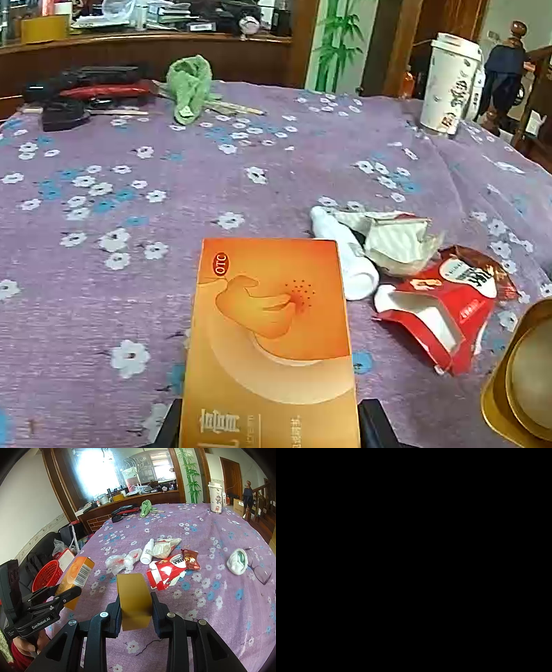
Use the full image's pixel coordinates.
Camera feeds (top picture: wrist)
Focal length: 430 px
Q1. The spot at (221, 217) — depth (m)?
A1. 0.366 metres.

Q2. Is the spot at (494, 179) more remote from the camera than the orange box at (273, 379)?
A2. Yes.

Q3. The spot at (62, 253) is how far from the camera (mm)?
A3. 294 millimetres.

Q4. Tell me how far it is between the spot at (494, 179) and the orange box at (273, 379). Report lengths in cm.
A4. 56.4 centimetres.

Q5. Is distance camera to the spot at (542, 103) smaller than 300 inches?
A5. Yes.

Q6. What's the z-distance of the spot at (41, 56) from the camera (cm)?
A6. 74.4 centimetres.

